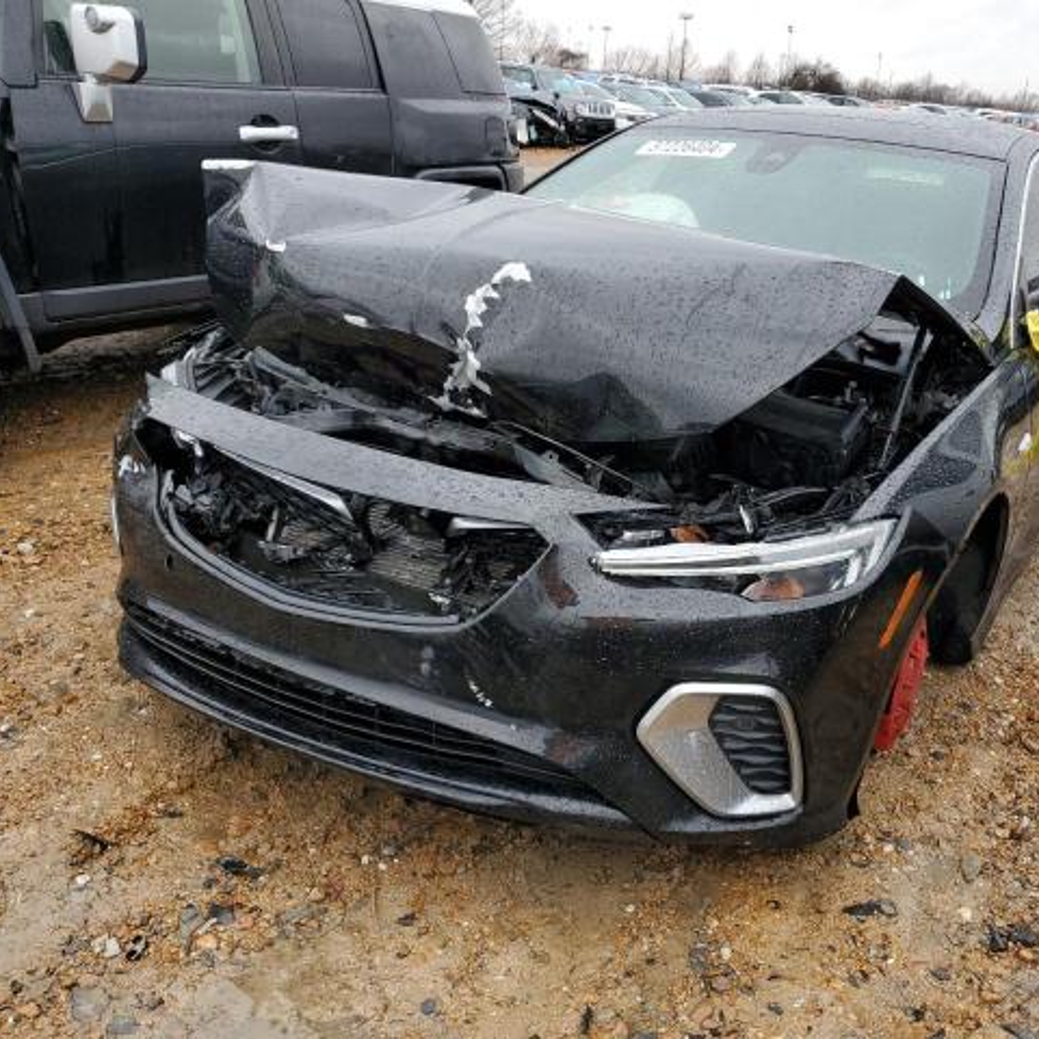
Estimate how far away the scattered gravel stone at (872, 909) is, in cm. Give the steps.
Edges: (841, 911), (895, 906)
Physical span: about 11.7 cm
Apparent span = sqrt((895 - 841)^2 + (911 - 906)^2) = 54 px
Focal length: about 1070 px
Distance from the camera = focal length * physical span / apparent span = 1070 * 11.7 / 54 = 231.8 cm
